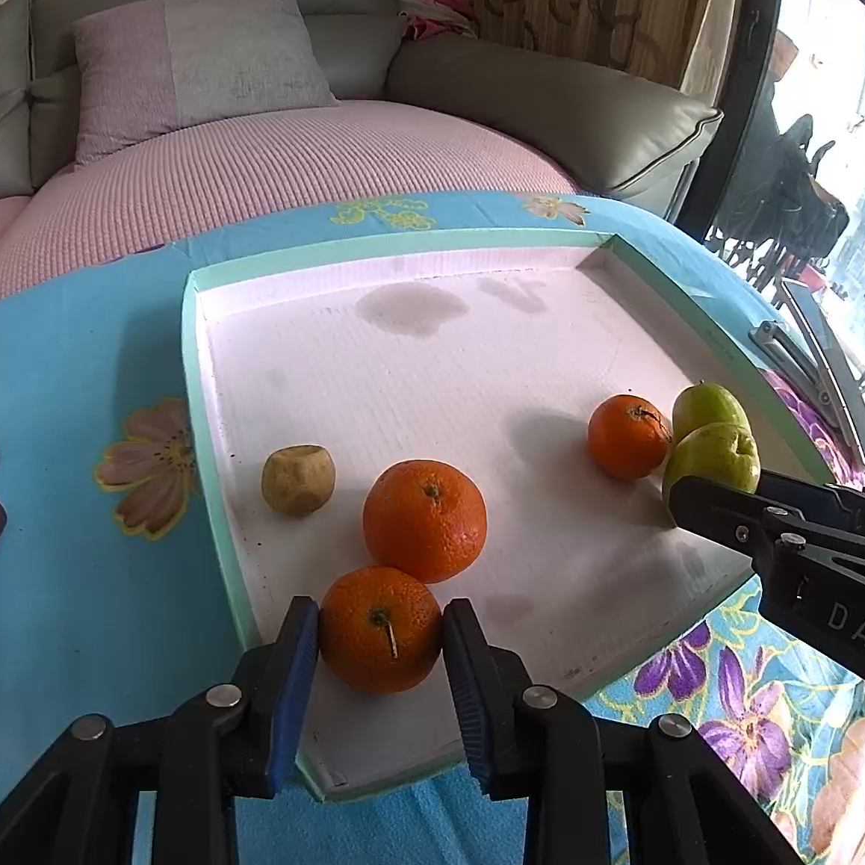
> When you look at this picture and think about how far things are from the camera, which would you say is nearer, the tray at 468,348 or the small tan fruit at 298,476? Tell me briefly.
The small tan fruit is closer.
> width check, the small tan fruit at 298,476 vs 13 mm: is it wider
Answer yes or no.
yes
